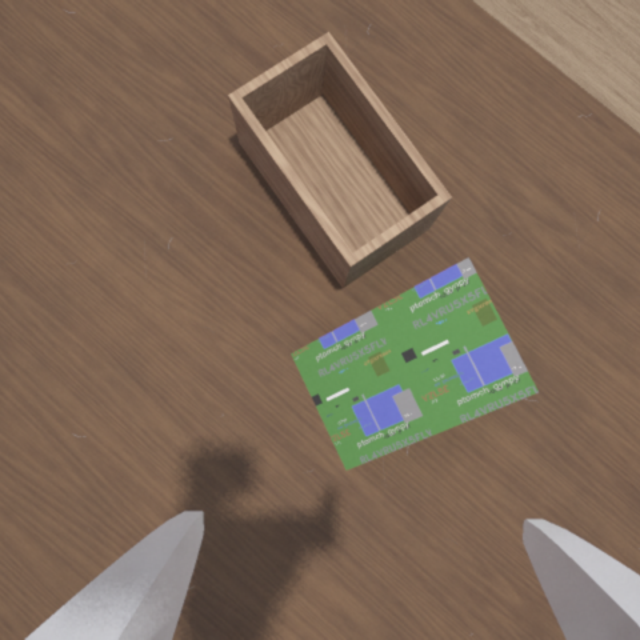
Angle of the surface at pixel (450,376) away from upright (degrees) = 57
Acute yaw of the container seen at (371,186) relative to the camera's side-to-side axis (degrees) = 55
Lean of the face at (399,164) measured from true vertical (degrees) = 0
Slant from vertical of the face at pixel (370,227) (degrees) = 90
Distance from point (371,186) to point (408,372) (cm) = 16.6
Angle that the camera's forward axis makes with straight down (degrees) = 8
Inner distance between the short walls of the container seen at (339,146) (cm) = 14.1
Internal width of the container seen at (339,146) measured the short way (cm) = 7.6
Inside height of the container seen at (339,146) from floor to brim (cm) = 7.6
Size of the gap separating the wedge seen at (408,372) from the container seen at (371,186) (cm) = 3.1
